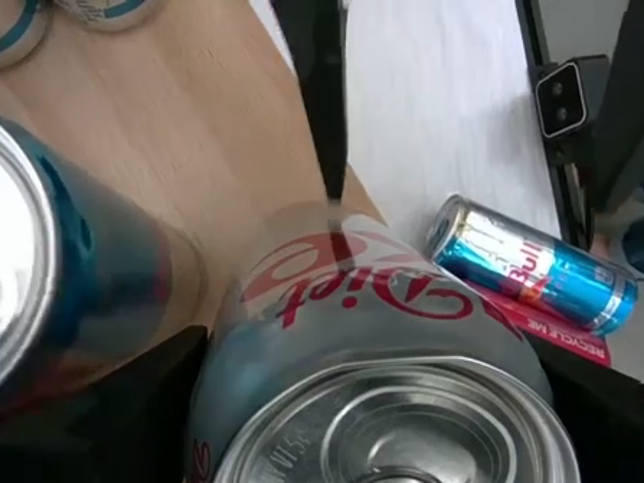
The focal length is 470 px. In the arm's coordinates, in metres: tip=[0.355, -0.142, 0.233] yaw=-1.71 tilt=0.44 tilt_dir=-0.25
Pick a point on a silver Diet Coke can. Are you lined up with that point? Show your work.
Silver Diet Coke can: pixel (382, 404)
Going straight down, the gripper lands at: (342, 345)
Gap right in the picture ≈ 0.000 m
Gap up in the picture ≈ -0.004 m
Picture right, in the arm's axes = (cos(yaw), sin(yaw)) = (cos(-1.71), sin(-1.71)) = (-0.139, -0.990)
Picture up, in the arm's axes = (-sin(yaw), cos(yaw)) = (0.990, -0.139)
Move = gap right × picture right + gap up × picture up = 0.000 × (-0.139, -0.990) + (-0.004) × (0.990, -0.139) = (-0.004, 0.001) m
New position = tip + move = (0.355, -0.142) + (-0.004, 0.001) = (0.351, -0.141) m
Distance to move = √((-0.004)² + 0.001²) = 0.004 m
Lined up (within 0.02 m)? 0.004 < 0.02, so yes
